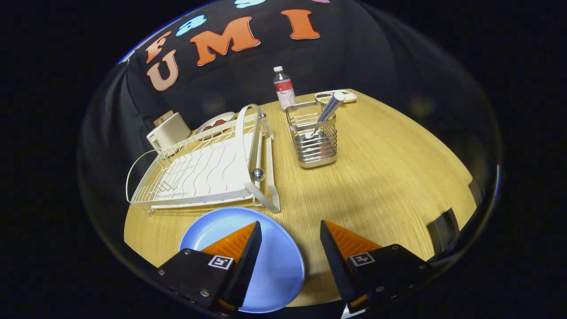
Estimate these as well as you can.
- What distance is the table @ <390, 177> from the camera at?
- 19.4 cm
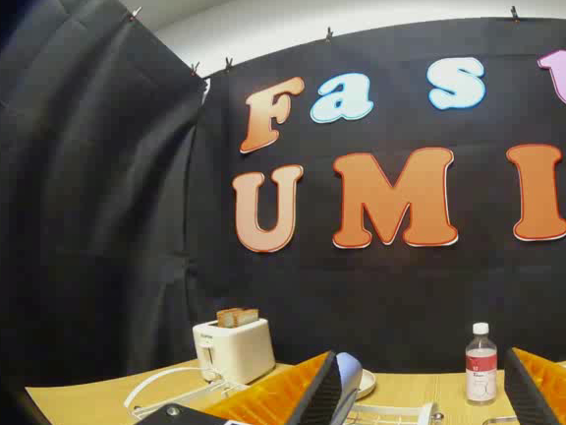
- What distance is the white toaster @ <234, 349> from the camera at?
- 63.8 cm
